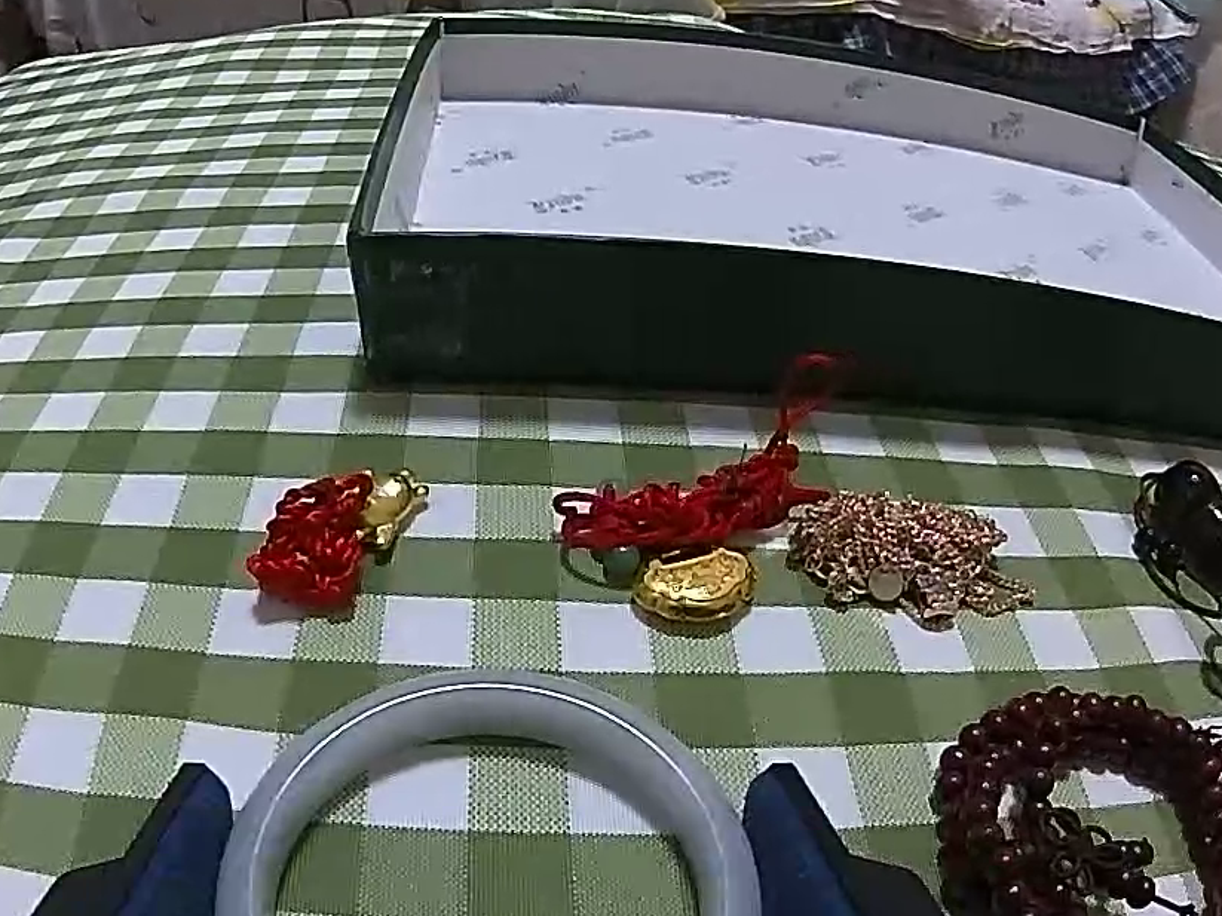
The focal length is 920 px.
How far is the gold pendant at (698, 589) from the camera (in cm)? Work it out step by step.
Real size: about 2.1 cm
Edges: (630, 589), (755, 589)
Size in pixels = 755 - 630 = 125 px
Depth = focal length * real size / size in pixels = 920 * 2.1 / 125 = 15.5 cm
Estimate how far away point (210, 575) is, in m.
0.16
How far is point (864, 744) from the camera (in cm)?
13.3
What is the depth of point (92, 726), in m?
0.13
